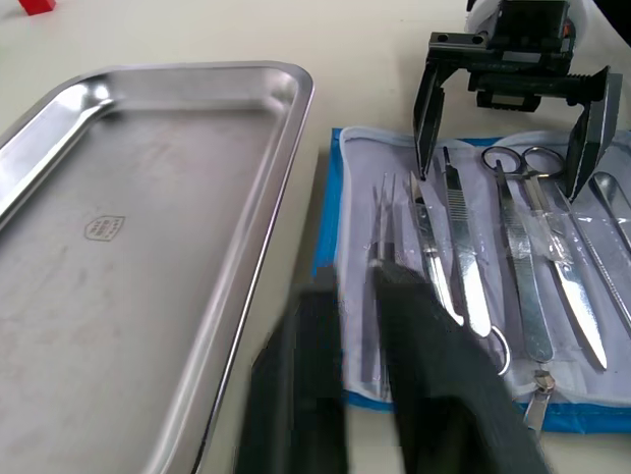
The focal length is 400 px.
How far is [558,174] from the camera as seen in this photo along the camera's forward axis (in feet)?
0.689

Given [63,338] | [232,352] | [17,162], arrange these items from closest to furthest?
[232,352], [63,338], [17,162]

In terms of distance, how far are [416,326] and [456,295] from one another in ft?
0.372

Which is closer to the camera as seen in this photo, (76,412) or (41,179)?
(76,412)

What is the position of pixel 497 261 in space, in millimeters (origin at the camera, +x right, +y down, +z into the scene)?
(84, 11, 185)

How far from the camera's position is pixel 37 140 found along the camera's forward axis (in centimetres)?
28.1

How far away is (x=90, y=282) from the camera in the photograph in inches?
8.58

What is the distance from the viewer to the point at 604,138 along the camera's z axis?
19.5 centimetres

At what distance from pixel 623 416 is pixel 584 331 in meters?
0.031

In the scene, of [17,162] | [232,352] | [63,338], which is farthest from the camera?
[17,162]

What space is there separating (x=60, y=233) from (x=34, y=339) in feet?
0.239

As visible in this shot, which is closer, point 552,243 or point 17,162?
point 552,243

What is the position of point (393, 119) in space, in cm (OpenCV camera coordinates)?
(5.3, -8.0, 27.2)

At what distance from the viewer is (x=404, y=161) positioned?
234mm

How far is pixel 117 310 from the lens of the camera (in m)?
0.207

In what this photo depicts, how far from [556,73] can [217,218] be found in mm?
207

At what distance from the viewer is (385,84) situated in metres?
0.304

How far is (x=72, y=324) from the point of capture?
202mm

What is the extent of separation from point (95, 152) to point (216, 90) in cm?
10.2

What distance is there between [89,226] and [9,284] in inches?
2.02

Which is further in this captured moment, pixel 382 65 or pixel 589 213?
pixel 382 65

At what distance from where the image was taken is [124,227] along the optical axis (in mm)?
245

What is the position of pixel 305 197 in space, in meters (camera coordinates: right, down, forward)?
(-0.006, -0.024, 0.239)
